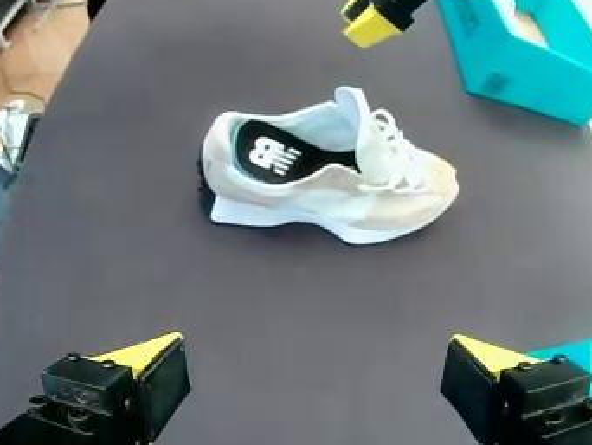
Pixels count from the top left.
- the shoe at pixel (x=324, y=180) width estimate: 13 cm
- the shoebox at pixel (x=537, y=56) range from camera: 44 cm
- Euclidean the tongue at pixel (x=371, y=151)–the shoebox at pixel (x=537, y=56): 37 cm
